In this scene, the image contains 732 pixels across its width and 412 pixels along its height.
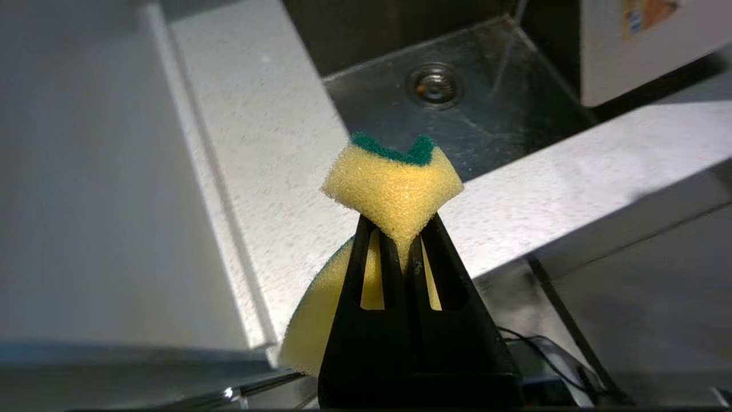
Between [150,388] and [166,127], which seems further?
[166,127]

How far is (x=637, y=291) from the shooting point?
0.818 metres

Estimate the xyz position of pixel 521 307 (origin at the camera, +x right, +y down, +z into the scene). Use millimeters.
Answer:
(479, 296, 1143)

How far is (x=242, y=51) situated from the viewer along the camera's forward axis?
19.24 inches

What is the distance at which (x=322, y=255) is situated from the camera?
1.269ft

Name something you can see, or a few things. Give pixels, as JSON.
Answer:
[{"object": "yellow-and-green sponge", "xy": [394, 183]}]

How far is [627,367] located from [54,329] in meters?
1.196

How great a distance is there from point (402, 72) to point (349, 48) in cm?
11.5

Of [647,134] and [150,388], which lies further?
[647,134]

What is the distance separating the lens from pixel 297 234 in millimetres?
395

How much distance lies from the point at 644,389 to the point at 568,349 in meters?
0.200

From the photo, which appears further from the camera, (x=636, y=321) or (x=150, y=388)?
(x=636, y=321)

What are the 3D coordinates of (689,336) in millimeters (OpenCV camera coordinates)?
(652, 252, 741)

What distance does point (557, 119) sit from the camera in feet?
2.295

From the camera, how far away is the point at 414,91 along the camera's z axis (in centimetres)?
72.4

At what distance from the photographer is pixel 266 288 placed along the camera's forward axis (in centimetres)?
37.5

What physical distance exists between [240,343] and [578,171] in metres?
0.393

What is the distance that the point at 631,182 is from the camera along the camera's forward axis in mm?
414
